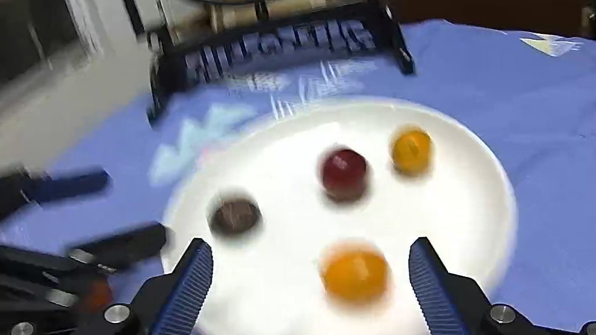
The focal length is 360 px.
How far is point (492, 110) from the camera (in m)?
0.338
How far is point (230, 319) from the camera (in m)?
0.202
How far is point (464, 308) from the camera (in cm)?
7.8
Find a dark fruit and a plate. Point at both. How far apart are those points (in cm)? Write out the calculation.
Dark fruit: pixel (343, 174), depth ~ 26.0 cm
Plate: pixel (269, 315), depth ~ 20.6 cm
Offset in the image plane ~ 10.0 cm
Depth offset = 26.0 - 20.6 = 5.4 cm
Straight-line distance = sqrt(offset in the image plane**2 + depth offset**2) = sqrt(10.0**2 + 5.4**2) = 11.4 cm
